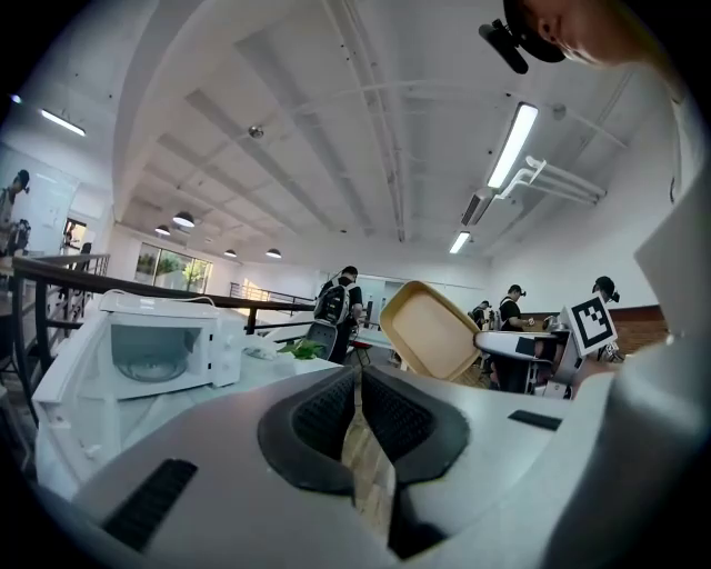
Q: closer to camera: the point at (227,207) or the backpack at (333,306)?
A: The backpack at (333,306).
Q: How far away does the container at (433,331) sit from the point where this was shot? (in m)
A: 0.258 meters.
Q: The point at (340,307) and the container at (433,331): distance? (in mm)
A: 1499 millimeters.
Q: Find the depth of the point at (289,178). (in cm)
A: 348.3 centimeters.
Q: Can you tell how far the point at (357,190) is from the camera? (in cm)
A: 360.8 centimeters.
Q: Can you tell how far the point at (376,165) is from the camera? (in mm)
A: 2725 millimeters.
